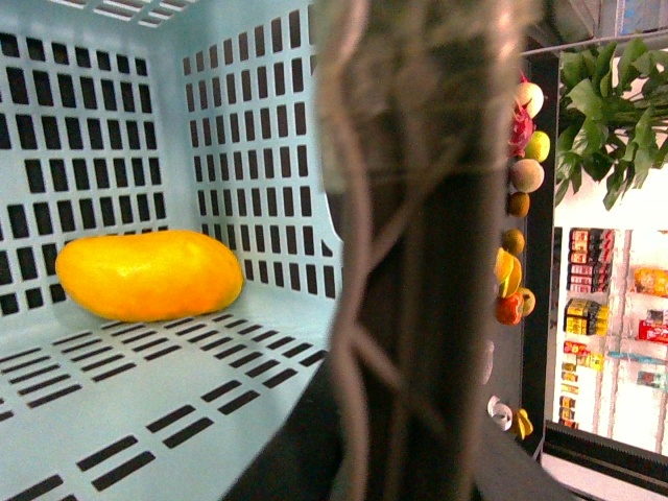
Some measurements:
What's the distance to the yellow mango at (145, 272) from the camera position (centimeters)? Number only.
27.6

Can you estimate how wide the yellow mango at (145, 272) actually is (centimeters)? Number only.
6.1

